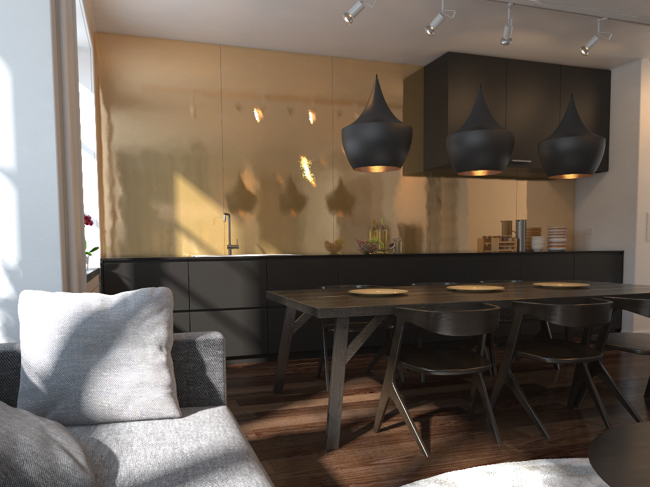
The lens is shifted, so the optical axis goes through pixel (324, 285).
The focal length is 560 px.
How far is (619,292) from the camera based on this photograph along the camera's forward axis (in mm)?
3285

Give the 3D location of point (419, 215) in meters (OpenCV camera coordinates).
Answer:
(0.98, -0.72, 5.83)

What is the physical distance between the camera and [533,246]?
6.08 meters

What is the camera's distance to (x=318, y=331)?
480 centimetres

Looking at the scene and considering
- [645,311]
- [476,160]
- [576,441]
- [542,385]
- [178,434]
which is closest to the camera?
[178,434]

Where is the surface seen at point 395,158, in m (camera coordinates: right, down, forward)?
(0.40, -0.71, 3.14)

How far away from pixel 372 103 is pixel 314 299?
118 centimetres

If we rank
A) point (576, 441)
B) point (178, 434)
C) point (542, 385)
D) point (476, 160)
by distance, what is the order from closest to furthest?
point (178, 434), point (576, 441), point (476, 160), point (542, 385)

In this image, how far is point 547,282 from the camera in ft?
13.7

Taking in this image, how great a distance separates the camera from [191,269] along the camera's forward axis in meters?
4.43

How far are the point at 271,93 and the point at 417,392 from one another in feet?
10.3

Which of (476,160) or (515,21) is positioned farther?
(515,21)

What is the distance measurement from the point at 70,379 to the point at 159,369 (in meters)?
0.26

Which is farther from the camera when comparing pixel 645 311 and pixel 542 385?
pixel 542 385

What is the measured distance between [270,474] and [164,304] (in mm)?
943

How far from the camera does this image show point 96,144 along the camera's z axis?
14.3 ft

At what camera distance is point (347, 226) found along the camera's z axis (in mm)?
5574

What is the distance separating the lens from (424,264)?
509cm

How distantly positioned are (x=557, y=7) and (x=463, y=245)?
2.44m

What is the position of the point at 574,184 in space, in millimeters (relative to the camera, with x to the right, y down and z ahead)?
(2863, -1157, 6434)

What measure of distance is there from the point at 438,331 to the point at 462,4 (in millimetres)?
2967

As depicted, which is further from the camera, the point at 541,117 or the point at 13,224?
the point at 541,117

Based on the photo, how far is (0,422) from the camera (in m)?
1.22
